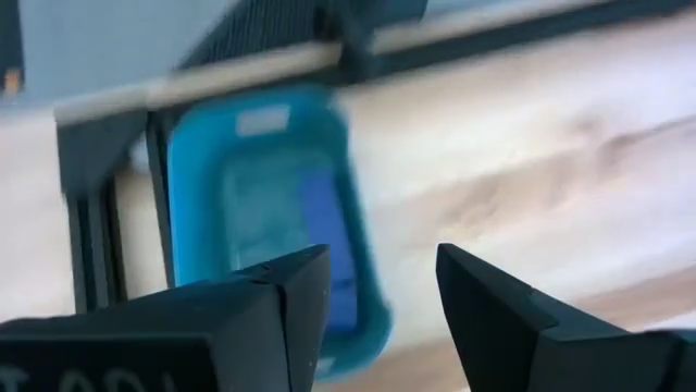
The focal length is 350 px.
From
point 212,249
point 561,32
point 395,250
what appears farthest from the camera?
point 561,32

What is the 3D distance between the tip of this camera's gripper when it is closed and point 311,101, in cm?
13.7

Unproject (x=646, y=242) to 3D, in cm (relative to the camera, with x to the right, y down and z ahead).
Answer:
(21.3, 3.1, 25.1)

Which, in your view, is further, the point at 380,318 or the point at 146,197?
the point at 146,197

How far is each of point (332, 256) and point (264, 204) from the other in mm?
60

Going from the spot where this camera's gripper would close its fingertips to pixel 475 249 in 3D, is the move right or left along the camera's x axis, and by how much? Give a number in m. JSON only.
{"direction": "right", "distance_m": 0.077}

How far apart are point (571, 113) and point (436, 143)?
114mm

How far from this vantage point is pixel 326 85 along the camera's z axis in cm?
27.5

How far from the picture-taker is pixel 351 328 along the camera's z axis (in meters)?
0.222

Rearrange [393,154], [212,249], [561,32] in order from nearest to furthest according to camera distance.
1. [212,249]
2. [393,154]
3. [561,32]

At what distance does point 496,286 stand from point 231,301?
54 mm

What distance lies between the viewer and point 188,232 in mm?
196

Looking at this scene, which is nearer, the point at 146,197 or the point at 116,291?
the point at 116,291

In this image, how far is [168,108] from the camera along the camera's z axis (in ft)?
0.858

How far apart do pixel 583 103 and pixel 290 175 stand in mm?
241

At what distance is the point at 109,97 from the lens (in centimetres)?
26.5

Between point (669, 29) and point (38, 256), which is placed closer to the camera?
point (38, 256)

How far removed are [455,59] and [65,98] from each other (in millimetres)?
308

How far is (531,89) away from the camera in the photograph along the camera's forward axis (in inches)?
11.20

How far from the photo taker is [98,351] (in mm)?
35

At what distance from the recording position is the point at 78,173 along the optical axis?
9.69 inches

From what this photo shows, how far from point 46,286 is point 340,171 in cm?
21.0

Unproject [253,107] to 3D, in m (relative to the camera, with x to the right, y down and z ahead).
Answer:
(-0.060, -0.056, 0.215)

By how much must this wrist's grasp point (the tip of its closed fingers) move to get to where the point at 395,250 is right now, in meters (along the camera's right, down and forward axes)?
(0.020, 0.016, 0.135)

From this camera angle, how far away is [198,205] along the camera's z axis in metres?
0.212

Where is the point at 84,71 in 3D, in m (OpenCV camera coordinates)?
(-0.210, -0.101, 0.274)

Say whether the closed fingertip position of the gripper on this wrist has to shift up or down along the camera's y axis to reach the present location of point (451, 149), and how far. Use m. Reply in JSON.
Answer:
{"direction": "up", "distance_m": 0.057}
